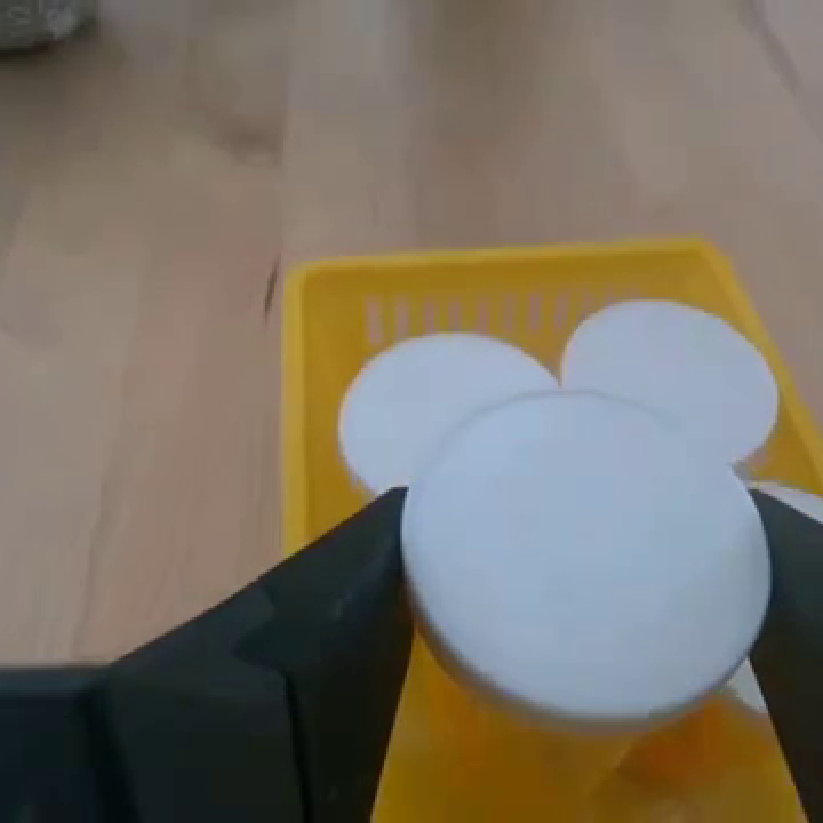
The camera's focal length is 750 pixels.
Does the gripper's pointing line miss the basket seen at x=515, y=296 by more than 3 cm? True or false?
False
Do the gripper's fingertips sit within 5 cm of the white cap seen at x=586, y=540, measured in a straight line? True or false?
True
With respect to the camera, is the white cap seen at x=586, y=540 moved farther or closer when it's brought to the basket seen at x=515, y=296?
Farther
